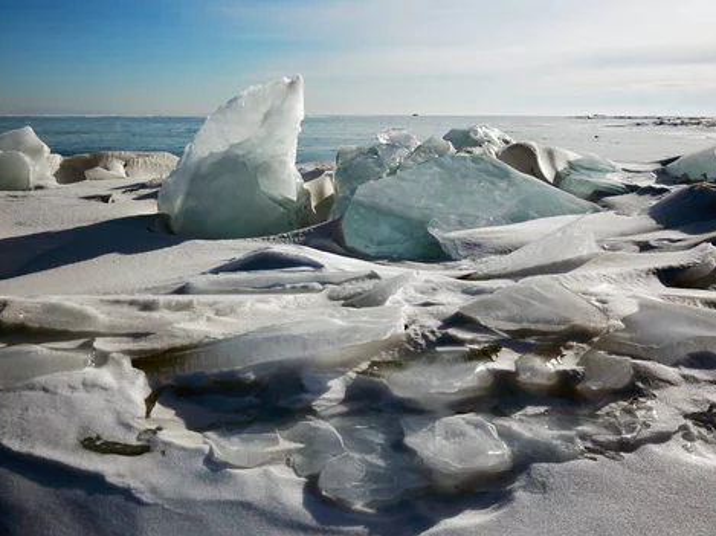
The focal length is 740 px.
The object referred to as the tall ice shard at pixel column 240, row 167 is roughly 4 ft long.
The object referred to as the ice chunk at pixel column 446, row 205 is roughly 4 ft long.
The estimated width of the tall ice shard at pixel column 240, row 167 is 2 ft.
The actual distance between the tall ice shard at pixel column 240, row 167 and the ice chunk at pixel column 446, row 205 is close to 4 ft.
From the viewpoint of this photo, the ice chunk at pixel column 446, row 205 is 13 ft away.
